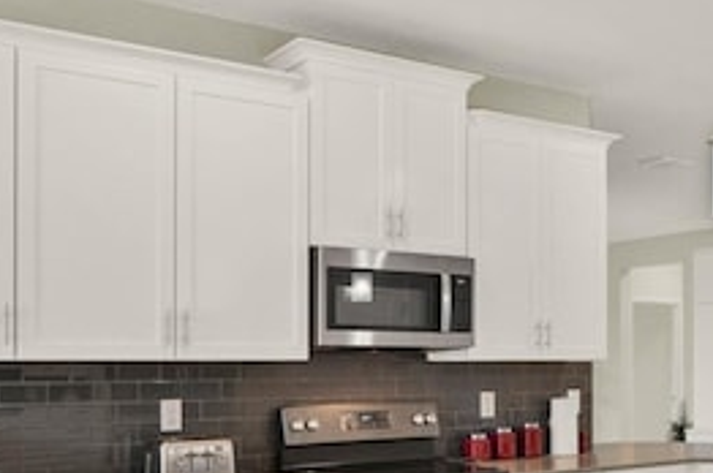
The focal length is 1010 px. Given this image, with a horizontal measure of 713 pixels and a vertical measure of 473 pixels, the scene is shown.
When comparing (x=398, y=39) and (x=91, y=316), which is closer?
(x=91, y=316)

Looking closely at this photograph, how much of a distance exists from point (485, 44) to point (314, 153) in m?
0.96

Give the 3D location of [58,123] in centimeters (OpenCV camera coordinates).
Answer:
(-97, -36, 373)

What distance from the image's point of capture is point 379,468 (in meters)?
4.19

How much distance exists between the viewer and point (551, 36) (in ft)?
14.3

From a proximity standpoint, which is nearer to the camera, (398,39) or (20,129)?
(20,129)

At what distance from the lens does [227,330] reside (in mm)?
3905

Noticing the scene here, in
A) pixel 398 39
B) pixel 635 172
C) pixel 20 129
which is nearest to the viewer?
pixel 20 129

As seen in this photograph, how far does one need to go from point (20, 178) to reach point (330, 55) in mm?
1248

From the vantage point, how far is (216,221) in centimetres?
394

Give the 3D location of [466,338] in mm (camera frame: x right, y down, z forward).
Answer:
(479, 443, 4377)

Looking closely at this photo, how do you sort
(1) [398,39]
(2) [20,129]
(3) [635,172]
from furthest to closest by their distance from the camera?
1. (3) [635,172]
2. (1) [398,39]
3. (2) [20,129]

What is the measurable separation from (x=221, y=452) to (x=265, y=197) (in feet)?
3.22

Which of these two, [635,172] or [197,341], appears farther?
[635,172]

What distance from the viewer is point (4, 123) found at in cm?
364

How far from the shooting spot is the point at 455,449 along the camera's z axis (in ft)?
15.5

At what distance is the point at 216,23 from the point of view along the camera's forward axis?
14.2ft

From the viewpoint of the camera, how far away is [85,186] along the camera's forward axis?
374cm

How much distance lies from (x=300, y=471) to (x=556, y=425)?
55.5 inches

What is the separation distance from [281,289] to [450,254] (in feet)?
2.64

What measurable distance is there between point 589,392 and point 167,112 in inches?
103

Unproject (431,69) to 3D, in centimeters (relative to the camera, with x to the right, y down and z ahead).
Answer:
(33, -70, 439)

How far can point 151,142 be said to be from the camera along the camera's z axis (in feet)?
12.7
